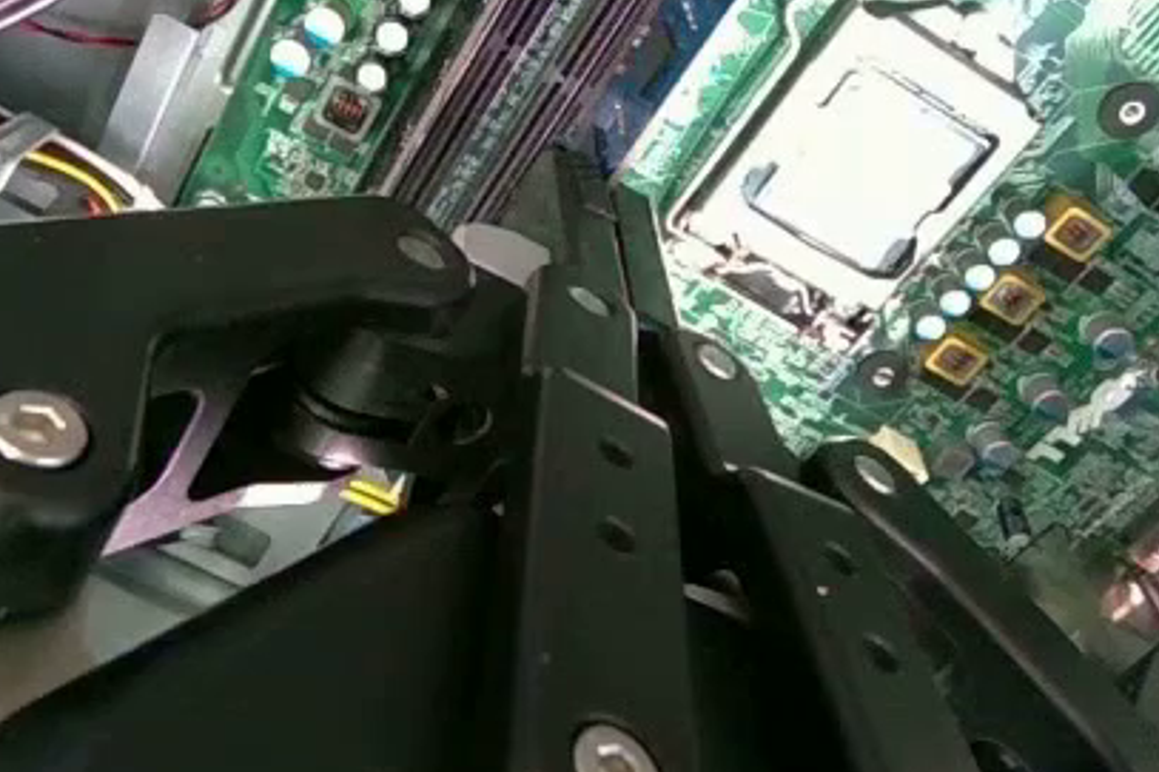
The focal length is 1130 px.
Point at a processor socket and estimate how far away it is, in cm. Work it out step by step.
Position in the image: (881, 138)
Endpoints: (789, 277), (937, 41)
Span in pixels = √((937 − 789)² + (277 − 41)²) = 279 px
Actual span ≈ 5.6 cm
Depth = focal length × actual span ÷ span in pixels = 1130 × 5.6 ÷ 279 = 22.7 cm
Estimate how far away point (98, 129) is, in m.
0.25
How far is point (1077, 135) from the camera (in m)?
0.22
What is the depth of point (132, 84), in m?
0.24
